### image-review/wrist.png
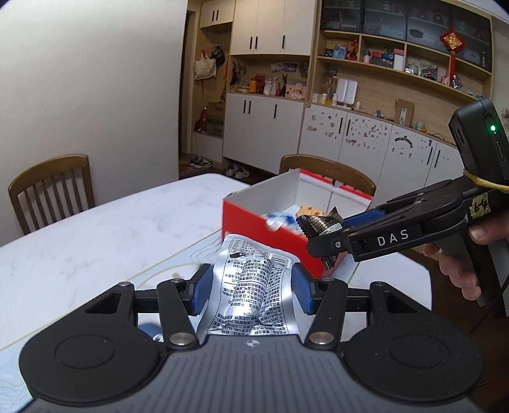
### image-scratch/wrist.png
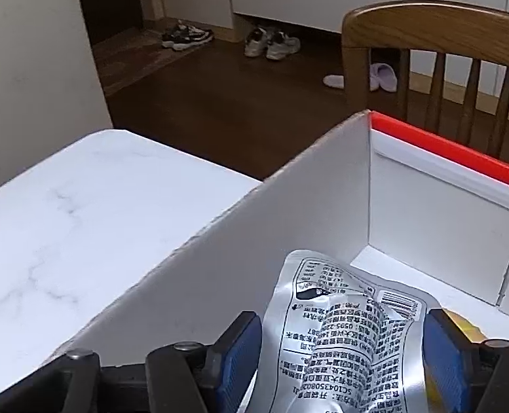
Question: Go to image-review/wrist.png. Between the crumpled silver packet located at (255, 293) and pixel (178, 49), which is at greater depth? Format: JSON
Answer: {"answer": "pixel (178, 49)"}

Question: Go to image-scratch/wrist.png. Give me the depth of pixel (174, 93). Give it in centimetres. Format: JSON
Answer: {"answer_cm": 226.5}

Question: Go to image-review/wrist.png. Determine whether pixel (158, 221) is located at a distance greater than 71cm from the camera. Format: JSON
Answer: {"answer": false}

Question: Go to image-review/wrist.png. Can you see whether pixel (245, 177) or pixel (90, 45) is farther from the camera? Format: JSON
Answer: {"answer": "pixel (245, 177)"}

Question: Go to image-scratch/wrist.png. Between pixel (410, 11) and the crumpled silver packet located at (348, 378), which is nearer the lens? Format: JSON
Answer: {"answer": "crumpled silver packet located at (348, 378)"}

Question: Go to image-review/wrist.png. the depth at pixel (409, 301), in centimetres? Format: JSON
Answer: {"answer_cm": 7.3}

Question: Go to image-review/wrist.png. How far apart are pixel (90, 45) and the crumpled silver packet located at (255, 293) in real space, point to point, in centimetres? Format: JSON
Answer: {"answer_cm": 126.5}

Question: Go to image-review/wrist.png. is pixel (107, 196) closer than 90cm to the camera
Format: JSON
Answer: {"answer": false}

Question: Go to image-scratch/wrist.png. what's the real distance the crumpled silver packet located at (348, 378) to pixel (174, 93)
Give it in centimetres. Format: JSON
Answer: {"answer_cm": 223.8}

